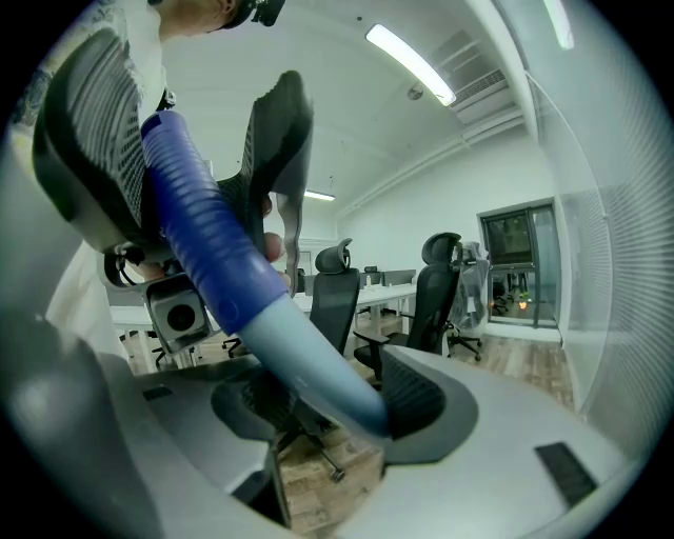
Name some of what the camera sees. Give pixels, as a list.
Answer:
- pale pole (304, 353)

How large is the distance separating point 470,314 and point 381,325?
1.898 meters

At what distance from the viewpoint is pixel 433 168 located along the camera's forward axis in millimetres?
2622

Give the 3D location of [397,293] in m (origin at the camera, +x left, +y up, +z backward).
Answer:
(-0.760, -0.312, -1.978)

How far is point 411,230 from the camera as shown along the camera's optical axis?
10.628ft

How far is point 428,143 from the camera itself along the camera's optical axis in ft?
8.611

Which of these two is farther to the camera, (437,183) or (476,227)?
(437,183)

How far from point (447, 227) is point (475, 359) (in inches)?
87.76

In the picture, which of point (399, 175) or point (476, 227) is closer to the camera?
point (476, 227)

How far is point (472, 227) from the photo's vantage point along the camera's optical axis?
2.189m

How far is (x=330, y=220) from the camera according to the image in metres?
5.487

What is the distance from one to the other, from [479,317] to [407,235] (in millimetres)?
2321

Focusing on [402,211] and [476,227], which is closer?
[476,227]

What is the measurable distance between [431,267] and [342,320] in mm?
498

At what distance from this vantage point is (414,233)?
3.181 metres

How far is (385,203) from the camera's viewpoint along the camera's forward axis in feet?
12.426

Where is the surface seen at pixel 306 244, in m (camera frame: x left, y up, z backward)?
(1.066, 0.816, -5.173)

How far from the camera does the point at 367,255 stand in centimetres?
447.5
